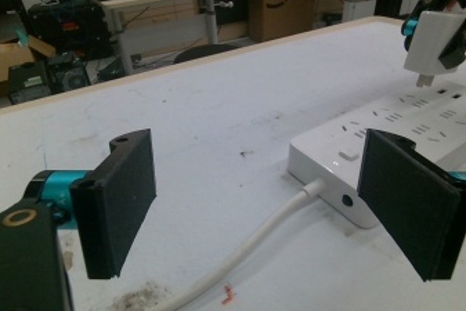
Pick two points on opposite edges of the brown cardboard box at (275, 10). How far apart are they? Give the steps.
Actual size ≈ 58.3 cm
Edge pixels: (249, 10), (313, 10)
Apparent size = 313 - 249 = 64 px
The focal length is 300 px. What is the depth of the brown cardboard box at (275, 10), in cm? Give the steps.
Depth = focal length * actual size / apparent size = 300 * 58.3 / 64 = 273.3 cm
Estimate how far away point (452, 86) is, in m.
0.314
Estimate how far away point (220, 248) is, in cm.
20.6
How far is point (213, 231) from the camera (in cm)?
21.7
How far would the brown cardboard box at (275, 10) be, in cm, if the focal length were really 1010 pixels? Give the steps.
Depth = focal length * actual size / apparent size = 1010 * 58.3 / 64 = 920.0 cm
